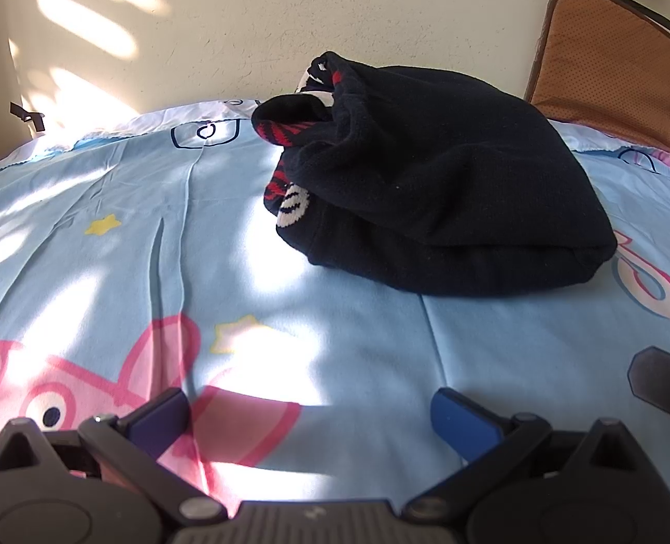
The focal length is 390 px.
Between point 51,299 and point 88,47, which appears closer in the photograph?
point 51,299

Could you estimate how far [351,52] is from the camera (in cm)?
41.6

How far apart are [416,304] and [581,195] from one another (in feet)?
0.348

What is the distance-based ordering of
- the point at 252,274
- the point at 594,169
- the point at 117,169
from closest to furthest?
the point at 252,274 < the point at 117,169 < the point at 594,169

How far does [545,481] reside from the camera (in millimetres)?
56

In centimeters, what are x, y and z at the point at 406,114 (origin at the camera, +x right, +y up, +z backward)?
(3.8, 8.3, -18.9)

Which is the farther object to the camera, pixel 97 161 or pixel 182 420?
pixel 97 161

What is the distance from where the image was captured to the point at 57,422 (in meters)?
0.124

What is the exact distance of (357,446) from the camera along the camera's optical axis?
5.05 inches

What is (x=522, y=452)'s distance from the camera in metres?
0.072

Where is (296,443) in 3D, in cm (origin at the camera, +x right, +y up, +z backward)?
(-1.3, -6.1, -12.8)

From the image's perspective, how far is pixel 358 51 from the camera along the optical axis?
0.413 metres

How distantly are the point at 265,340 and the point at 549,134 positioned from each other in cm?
19.6

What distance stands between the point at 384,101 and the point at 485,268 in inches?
4.02

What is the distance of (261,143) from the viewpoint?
351 millimetres

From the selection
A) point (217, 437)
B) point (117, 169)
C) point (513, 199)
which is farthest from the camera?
point (117, 169)

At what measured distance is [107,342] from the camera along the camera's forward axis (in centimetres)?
15.9

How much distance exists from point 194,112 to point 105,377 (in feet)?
1.189

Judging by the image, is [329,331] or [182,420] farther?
[329,331]

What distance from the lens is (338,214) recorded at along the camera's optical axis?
17.6 centimetres

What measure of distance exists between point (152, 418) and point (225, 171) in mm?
235

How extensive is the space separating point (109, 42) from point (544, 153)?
49.7 centimetres

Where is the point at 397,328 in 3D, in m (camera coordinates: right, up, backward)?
(0.028, -0.025, -0.171)
